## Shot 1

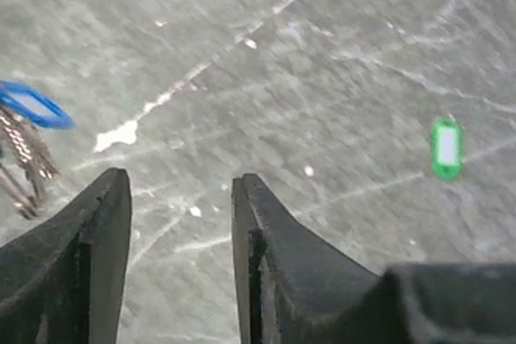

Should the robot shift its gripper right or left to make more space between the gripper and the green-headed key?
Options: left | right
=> left
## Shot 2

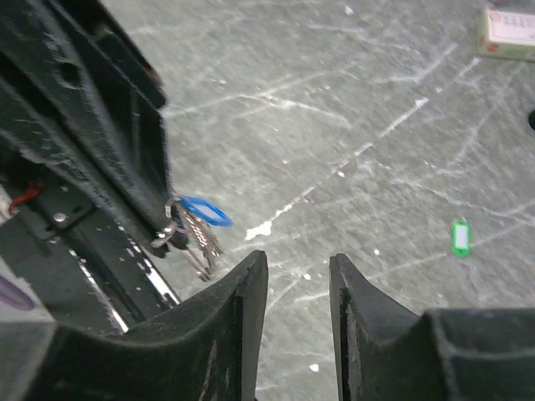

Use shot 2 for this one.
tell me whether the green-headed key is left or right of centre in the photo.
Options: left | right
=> right
